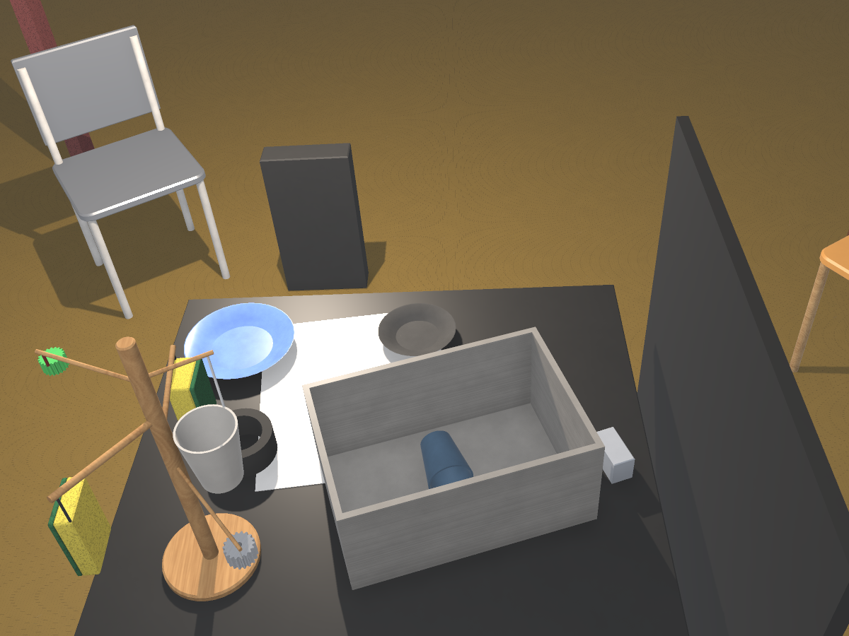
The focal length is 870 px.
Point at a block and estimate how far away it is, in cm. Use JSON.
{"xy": [616, 456], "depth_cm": 134.5}
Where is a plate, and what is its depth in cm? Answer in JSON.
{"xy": [241, 339], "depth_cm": 166.4}
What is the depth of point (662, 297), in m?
1.643
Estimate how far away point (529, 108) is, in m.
4.098
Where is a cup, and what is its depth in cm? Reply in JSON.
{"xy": [209, 435], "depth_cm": 115.7}
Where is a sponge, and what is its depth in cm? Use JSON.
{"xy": [82, 528], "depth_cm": 106.2}
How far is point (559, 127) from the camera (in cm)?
395.1
